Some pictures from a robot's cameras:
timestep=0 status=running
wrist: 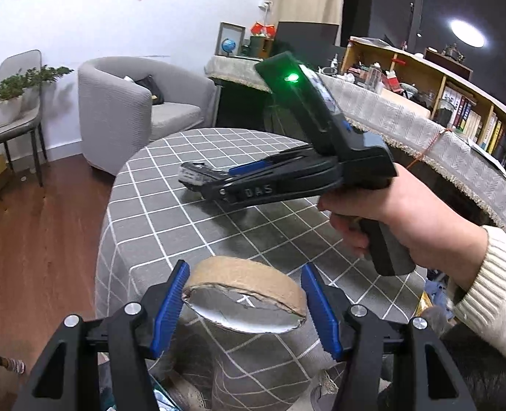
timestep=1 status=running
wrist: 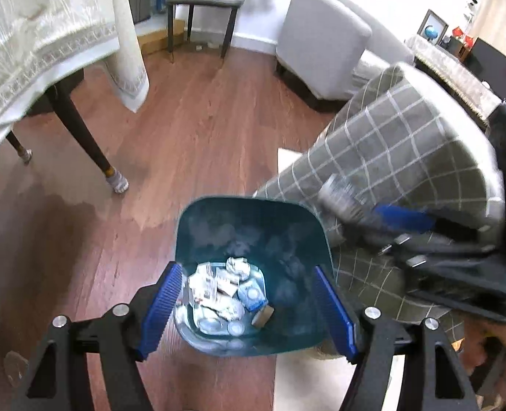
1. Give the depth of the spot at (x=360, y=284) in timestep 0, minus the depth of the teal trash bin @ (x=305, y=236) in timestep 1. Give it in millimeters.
-177 mm
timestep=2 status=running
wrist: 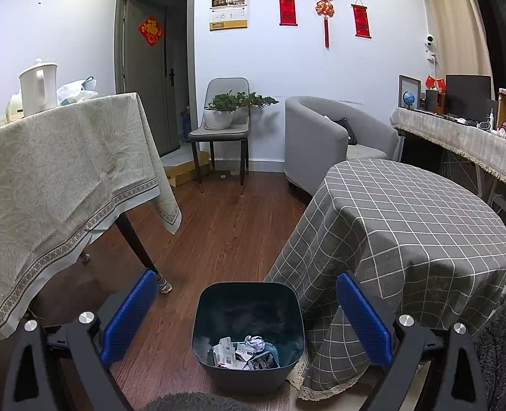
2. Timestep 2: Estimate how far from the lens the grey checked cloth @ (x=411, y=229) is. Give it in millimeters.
284 mm
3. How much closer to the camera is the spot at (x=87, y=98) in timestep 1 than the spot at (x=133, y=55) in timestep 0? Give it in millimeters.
323 mm
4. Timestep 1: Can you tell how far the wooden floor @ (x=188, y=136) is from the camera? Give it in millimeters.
773 mm
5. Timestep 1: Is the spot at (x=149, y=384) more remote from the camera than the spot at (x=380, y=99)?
yes
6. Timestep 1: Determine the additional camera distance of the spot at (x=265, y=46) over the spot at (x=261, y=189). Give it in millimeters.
905 mm
